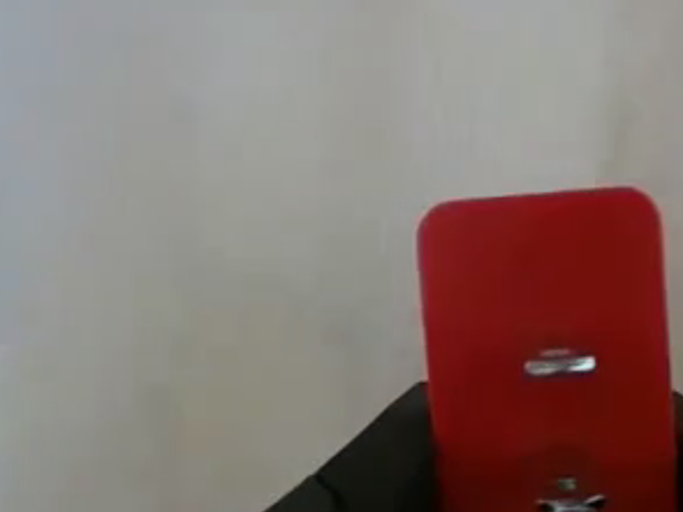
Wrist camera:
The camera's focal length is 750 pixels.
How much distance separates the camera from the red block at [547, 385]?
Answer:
7.9 cm
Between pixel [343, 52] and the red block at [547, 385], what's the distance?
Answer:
11.9 cm
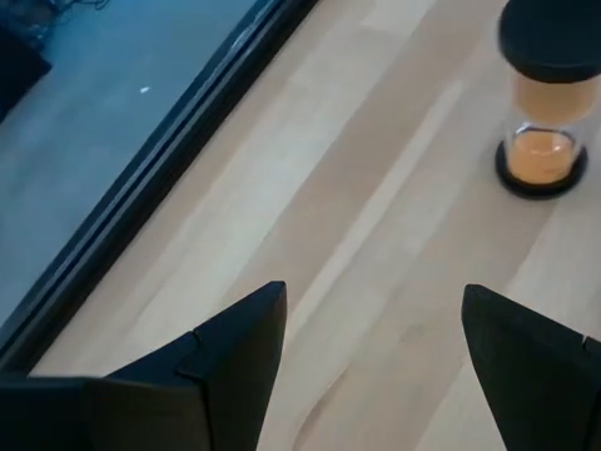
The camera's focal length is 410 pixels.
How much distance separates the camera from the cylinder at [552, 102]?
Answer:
14.8 cm
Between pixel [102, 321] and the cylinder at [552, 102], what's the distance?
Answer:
30.0 cm
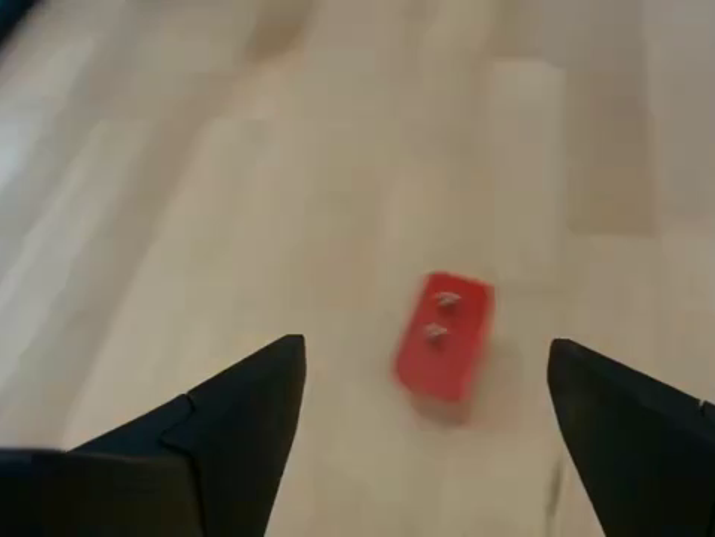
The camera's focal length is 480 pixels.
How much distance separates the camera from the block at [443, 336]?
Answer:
17.6 cm
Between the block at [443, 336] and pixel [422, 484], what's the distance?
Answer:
7.4 cm
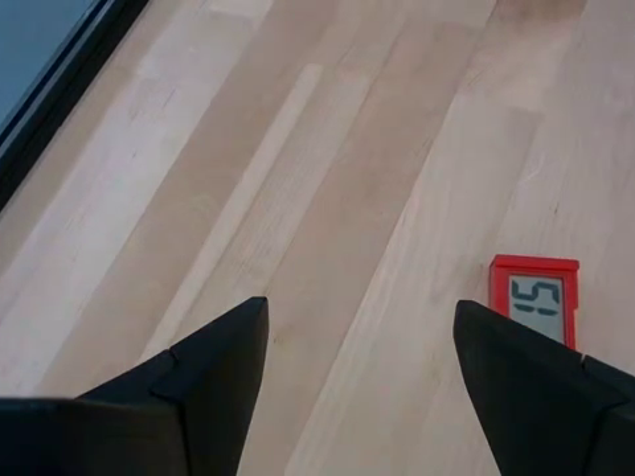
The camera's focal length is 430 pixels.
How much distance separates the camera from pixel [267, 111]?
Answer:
26.5 cm
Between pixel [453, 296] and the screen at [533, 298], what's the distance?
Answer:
3.5 cm
